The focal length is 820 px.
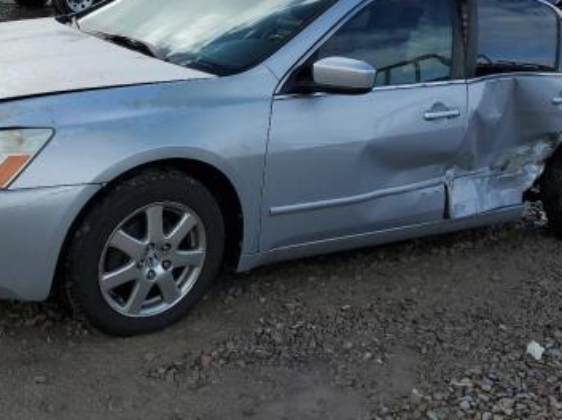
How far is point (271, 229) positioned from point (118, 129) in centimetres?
89

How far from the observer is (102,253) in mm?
3104

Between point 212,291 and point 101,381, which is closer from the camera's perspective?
point 101,381

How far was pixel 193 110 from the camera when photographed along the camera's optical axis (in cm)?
326

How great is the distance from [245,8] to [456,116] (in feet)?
3.92

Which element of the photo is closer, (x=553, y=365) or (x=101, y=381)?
(x=101, y=381)

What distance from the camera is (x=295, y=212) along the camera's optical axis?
3.66m

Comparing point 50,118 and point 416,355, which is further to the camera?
point 416,355

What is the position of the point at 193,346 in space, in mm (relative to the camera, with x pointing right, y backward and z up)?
(-362, -3402, -559)

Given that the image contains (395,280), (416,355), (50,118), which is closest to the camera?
(50,118)

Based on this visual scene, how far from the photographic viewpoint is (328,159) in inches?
145

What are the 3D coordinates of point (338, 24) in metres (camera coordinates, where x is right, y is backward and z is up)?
(0.26, -3.78, 0.85)

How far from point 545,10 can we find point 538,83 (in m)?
0.54

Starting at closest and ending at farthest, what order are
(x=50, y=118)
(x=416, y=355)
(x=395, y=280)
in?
(x=50, y=118), (x=416, y=355), (x=395, y=280)

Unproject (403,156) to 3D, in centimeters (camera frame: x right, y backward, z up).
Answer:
(59, -401, 26)

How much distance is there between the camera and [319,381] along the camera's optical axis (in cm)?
331

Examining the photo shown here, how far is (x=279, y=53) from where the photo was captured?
361 cm

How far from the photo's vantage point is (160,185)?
10.3ft

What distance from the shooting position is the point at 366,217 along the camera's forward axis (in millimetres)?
3971

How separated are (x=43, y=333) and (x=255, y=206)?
40.1 inches

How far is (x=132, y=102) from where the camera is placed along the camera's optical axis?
3.16 m

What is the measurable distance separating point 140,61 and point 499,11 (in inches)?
84.2

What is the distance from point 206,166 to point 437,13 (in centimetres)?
168
